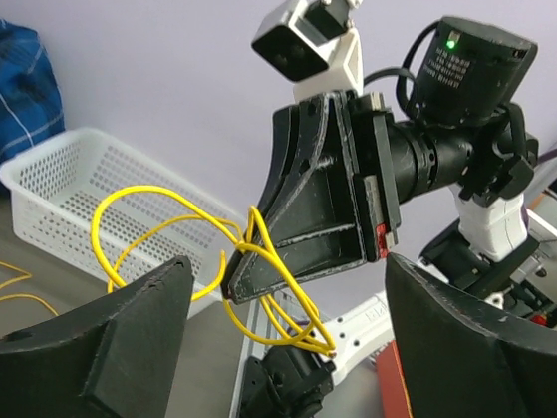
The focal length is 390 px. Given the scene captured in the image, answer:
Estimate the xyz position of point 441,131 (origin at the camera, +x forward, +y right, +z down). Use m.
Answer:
(0.267, 0.113, -0.054)

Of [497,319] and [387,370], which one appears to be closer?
[497,319]

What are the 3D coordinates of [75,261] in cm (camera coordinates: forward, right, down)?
(55.2, -28.8, 7.5)

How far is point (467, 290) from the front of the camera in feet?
1.60

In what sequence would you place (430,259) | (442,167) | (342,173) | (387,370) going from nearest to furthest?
(342,173) < (442,167) < (430,259) < (387,370)

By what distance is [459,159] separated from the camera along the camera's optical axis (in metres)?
0.28

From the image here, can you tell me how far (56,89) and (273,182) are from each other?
58.9 cm

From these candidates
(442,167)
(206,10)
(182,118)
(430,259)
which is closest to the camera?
(442,167)

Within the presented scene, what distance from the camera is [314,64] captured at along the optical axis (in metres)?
0.23

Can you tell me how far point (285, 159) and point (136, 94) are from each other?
1.779 feet

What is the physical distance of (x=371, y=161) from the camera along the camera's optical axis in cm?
22.4

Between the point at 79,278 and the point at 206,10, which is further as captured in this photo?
the point at 206,10

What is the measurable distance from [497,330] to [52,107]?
28.21 inches

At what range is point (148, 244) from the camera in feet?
2.27

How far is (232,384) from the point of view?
56.0 cm

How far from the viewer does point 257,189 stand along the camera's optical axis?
745mm

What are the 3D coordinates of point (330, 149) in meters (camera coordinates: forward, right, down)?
(0.221, 0.029, -0.034)

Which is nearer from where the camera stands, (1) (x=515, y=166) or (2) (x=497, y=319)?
(2) (x=497, y=319)

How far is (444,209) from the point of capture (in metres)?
0.74

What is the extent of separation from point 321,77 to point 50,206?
0.40 meters

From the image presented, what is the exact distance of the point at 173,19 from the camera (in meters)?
0.63

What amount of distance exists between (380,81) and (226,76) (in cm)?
25.7
